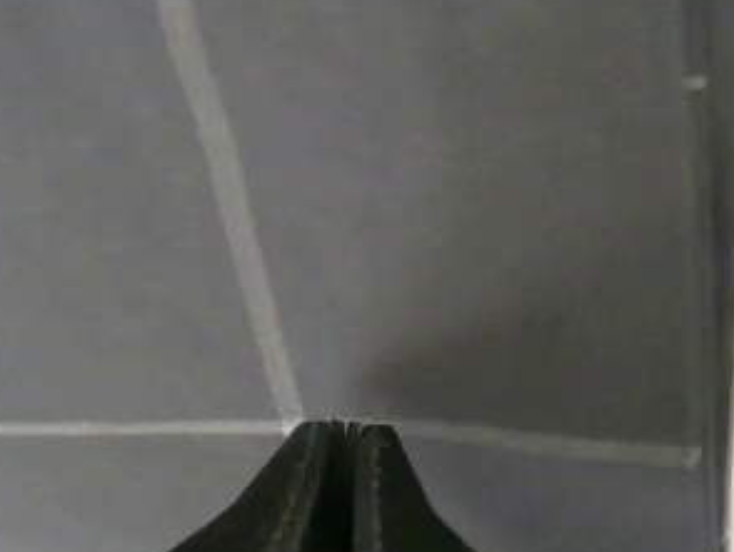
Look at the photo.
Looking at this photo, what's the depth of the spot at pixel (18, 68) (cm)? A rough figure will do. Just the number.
14

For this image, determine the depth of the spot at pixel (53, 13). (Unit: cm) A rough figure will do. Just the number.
14

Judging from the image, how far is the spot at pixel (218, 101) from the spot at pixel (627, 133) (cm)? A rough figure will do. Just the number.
5

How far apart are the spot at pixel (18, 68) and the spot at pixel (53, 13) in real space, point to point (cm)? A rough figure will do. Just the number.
1

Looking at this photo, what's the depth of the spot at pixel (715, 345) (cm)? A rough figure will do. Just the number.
14

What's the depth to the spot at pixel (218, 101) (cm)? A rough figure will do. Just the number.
14

